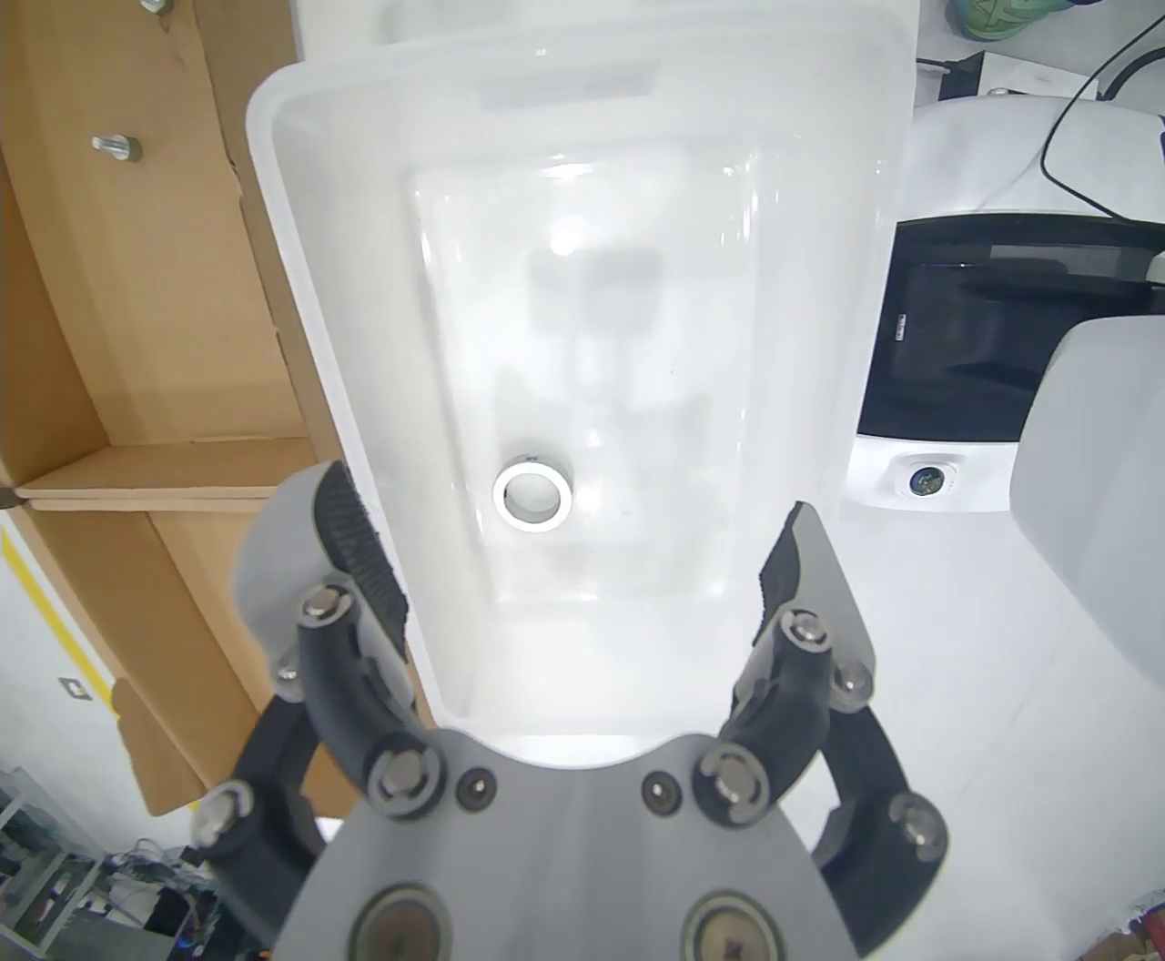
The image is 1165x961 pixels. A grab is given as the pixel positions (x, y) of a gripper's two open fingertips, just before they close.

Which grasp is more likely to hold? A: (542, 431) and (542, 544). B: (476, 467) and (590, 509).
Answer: A

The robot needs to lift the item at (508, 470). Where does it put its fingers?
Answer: [[531, 439], [533, 538]]

